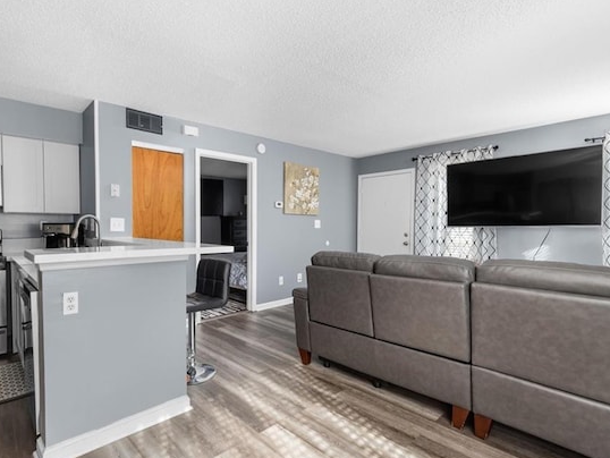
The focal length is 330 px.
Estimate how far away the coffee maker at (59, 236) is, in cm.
335.2
